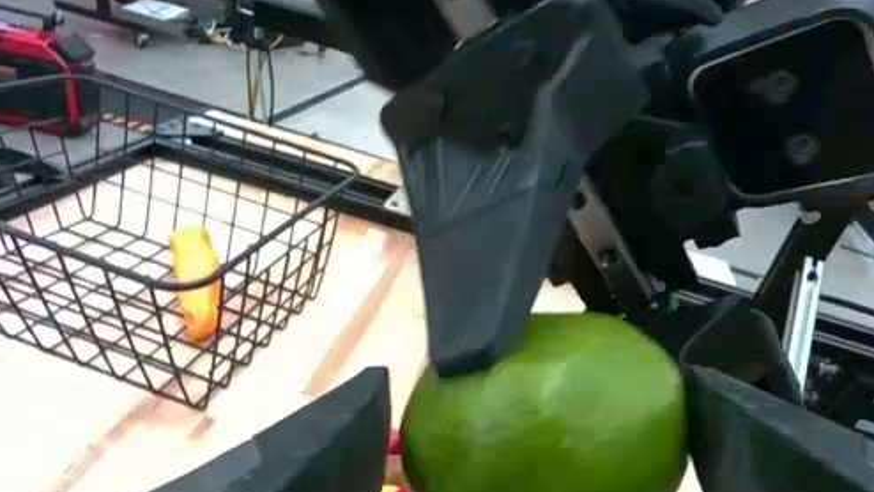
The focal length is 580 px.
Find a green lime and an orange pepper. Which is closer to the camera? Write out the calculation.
Green lime: pixel (545, 436), depth ≈ 8.0 cm
Orange pepper: pixel (191, 248), depth ≈ 47.4 cm
Compare the depths: 8.0 < 47.4
Closer to the camera: green lime
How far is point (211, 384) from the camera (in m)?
0.392
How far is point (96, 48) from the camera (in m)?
3.171
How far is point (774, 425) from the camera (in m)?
0.079
